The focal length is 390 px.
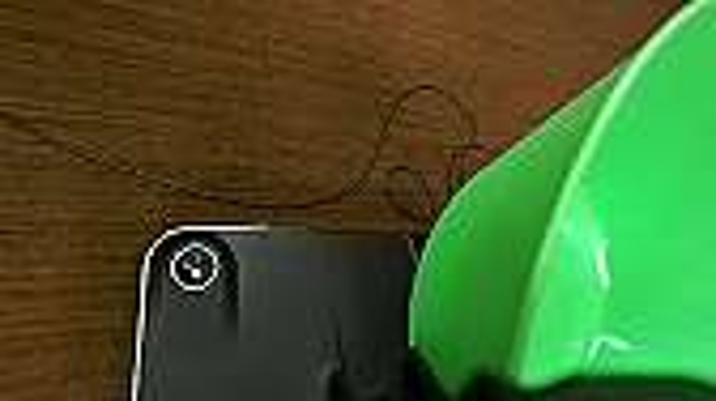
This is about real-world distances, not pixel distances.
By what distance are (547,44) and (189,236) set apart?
5.434 feet

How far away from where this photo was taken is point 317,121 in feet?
3.136

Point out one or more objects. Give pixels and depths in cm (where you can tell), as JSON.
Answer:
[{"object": "thin dark cable", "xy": [360, 181]}, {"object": "wide bright green bowl", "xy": [598, 266], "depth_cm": 18.2}]

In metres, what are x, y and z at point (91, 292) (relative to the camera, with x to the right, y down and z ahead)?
(-0.443, 0.153, 0.642)

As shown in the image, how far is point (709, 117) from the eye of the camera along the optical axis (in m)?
0.157

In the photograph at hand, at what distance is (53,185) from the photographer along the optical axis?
66.9 cm

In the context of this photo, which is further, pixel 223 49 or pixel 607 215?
pixel 223 49

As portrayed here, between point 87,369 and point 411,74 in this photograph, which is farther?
point 411,74

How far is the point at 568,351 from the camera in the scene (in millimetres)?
185

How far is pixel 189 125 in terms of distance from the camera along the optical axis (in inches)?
31.95

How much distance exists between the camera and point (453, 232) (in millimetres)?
144

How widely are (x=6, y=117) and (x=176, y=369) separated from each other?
587 millimetres

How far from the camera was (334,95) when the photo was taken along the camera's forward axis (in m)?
1.006

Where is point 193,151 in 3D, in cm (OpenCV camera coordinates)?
(-33.8, -10.1, 79.7)

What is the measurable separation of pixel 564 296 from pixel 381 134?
2.898 ft

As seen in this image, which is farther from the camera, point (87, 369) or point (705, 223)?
point (87, 369)

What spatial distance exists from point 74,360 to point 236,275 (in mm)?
358

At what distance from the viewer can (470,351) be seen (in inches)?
4.46
